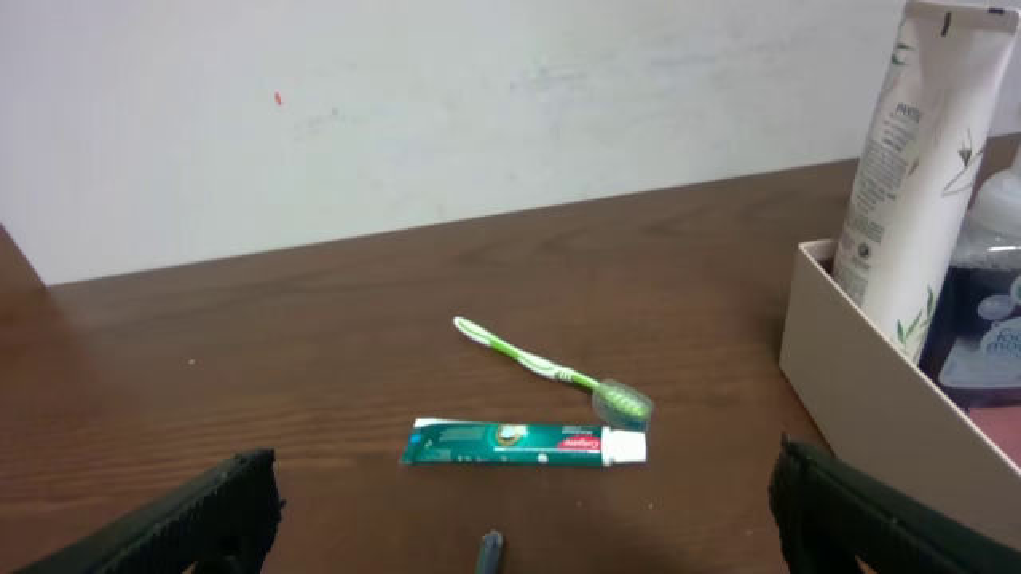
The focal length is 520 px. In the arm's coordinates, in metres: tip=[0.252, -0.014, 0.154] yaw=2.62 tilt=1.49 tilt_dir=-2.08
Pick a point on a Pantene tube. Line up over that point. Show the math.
Pantene tube: pixel (954, 39)
Where the gripper would land: below the picture
Error right in the picture ~ 0.176 m
Error up in the picture ~ 0.158 m
Picture right, in the arm's axes = (cos(yaw), sin(yaw)) = (cos(2.62), sin(2.62)) = (-0.867, 0.498)
Picture up, in the arm's axes = (-sin(yaw), cos(yaw)) = (-0.498, -0.867)
Move = error right * picture right + error up * picture up = 0.176 * (-0.867, 0.498) + 0.158 * (-0.498, -0.867) = (-0.231, -0.049) m
Target = tip + move = (0.252, -0.014) + (-0.231, -0.049) = (0.021, -0.063) m
Length of the move = sqrt((-0.231)**2 + (-0.049)**2) = 0.236 m
Lined up before moving (within 0.02 m)? 0.236 >= 0.02, so no
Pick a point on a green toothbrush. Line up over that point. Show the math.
Green toothbrush: pixel (622, 405)
Where the gripper would land: below the picture
Error right in the picture ~ 0.048 m
Error up in the picture ~ 0.163 m
Picture right, in the arm's axes = (cos(yaw), sin(yaw)) = (cos(2.62), sin(2.62)) = (-0.867, 0.498)
Picture up, in the arm's axes = (-sin(yaw), cos(yaw)) = (-0.498, -0.867)
Move = error right * picture right + error up * picture up = 0.048 * (-0.867, 0.498) + 0.163 * (-0.498, -0.867) = (-0.123, -0.117) m
Target = tip + move = (0.252, -0.014) + (-0.123, -0.117) = (0.129, -0.131) m
Length of the move = sqrt((-0.123)**2 + (-0.117)**2) = 0.170 m
Lined up before moving (within 0.02 m)? 0.170 >= 0.02, so no
